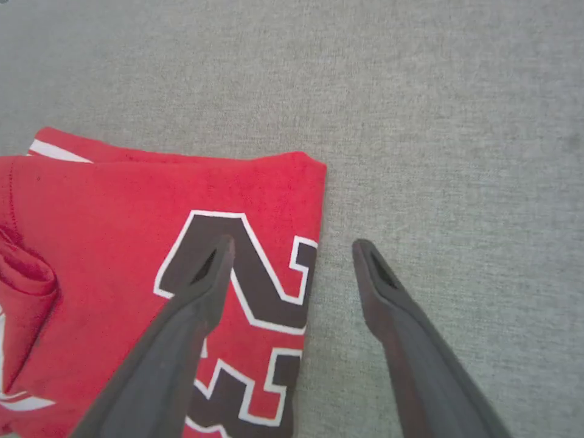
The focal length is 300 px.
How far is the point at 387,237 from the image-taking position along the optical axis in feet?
0.470

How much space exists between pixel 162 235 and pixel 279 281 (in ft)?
0.216

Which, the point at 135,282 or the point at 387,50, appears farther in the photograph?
the point at 387,50

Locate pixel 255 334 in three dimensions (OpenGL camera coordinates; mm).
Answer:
(-14, -47, -123)

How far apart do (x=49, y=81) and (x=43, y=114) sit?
0.123ft

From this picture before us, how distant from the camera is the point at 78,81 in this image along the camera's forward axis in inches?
9.34

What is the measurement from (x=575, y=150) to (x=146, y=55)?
0.887 ft

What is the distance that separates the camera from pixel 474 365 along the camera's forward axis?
0.123 metres

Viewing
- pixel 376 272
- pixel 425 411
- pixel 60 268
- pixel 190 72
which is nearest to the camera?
pixel 425 411

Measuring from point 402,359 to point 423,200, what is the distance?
3.63 inches

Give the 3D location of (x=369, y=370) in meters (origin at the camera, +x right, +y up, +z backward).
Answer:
(0.034, -0.066, -0.133)

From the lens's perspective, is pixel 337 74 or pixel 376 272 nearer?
pixel 376 272

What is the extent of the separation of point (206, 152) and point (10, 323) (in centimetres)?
13.9

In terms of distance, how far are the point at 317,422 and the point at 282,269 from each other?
71mm

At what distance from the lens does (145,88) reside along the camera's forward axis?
213 mm

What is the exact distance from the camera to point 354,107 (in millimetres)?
166

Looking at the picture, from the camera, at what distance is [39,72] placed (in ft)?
0.853

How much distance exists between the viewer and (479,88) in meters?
0.152

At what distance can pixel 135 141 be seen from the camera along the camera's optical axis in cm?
19.9

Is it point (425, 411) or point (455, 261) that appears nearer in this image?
point (425, 411)

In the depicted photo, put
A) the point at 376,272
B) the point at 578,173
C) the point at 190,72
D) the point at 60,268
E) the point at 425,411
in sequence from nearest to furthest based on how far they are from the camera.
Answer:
the point at 425,411
the point at 376,272
the point at 578,173
the point at 60,268
the point at 190,72

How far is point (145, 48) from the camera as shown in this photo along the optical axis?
0.227 meters

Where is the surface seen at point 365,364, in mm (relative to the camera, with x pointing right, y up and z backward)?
(33, -64, -134)
